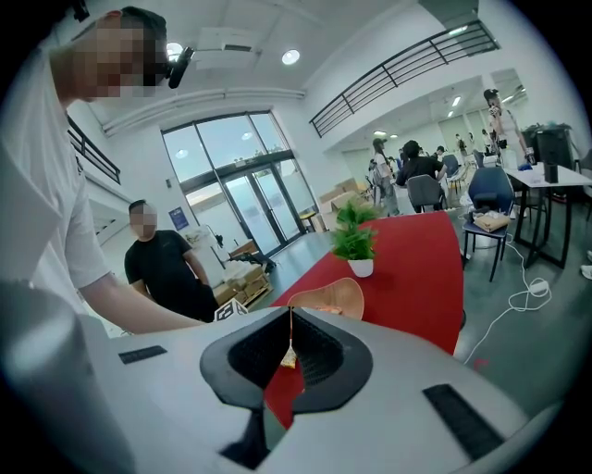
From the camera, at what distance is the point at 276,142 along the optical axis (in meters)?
3.992

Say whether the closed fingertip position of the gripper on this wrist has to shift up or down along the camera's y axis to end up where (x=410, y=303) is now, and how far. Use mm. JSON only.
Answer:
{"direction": "down", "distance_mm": 139}

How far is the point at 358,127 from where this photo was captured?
328.2 cm

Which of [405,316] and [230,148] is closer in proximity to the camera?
[405,316]

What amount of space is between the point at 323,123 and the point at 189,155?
4342 millimetres

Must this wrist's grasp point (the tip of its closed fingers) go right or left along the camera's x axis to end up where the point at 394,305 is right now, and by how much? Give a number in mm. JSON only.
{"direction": "right", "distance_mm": 312}

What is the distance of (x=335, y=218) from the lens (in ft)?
9.936

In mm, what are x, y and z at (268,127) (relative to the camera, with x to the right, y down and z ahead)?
(-814, -3651, 3875)

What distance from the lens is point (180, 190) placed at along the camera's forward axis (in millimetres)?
2484

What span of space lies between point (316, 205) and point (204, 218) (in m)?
3.384

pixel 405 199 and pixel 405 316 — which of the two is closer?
pixel 405 316

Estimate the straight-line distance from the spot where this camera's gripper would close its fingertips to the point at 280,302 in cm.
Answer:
58.7

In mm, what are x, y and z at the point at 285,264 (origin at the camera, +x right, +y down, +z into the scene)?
(-175, 570, 2992)

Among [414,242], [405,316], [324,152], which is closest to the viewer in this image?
[405,316]

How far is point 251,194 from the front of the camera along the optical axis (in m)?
3.572

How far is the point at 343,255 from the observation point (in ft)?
1.718

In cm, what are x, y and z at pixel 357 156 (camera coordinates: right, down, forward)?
(307.1, -389.1, 582.3)

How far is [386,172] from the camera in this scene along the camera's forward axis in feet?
7.132

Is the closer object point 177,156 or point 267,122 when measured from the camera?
point 177,156

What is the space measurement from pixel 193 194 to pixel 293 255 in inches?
109.59

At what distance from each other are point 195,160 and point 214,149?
0.579 meters

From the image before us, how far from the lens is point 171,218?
7.795 ft

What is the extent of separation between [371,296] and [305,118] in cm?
594.8

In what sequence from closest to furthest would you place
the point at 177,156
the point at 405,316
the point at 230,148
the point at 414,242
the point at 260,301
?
the point at 405,316 → the point at 414,242 → the point at 260,301 → the point at 177,156 → the point at 230,148

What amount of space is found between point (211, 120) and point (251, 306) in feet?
15.681

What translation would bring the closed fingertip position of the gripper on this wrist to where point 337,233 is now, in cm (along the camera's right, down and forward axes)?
(16.7, -6.9, 39.2)

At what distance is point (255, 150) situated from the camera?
11.915ft
